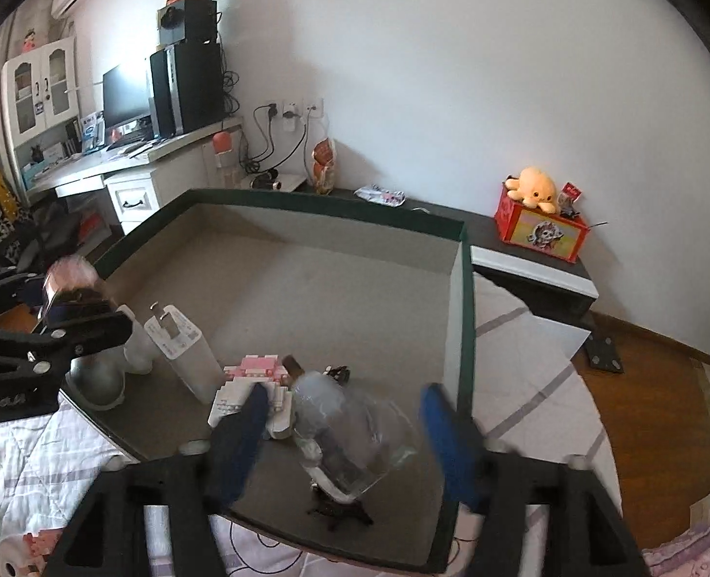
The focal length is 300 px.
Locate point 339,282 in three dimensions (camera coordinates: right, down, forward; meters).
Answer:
(-0.012, -0.005, 0.246)

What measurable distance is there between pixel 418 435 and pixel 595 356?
4.700ft

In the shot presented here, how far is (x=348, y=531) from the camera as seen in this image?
10.7 centimetres

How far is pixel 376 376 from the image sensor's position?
0.18 metres

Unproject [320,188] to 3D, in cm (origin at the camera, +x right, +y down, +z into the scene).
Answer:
(-13.4, -39.5, 113.0)

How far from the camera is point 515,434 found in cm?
14.7

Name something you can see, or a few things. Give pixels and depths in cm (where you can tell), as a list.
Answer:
- silver ball [95,380]
- pink-and-white brick model [244,386]
- white charger [185,349]: 12.9 cm
- clear glass bottle [355,432]

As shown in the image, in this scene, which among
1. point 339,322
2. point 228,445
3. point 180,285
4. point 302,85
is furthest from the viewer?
point 302,85

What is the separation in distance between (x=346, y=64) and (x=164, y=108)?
0.67m

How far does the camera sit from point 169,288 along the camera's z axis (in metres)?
0.23

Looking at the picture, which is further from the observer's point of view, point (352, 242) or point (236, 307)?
point (352, 242)

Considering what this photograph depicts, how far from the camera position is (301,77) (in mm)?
936

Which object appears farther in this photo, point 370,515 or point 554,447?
point 554,447

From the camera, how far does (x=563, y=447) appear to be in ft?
0.45

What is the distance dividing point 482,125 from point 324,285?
3.323 feet

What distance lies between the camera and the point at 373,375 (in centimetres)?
17.9

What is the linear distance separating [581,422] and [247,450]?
0.690ft

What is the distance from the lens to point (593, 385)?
941 millimetres
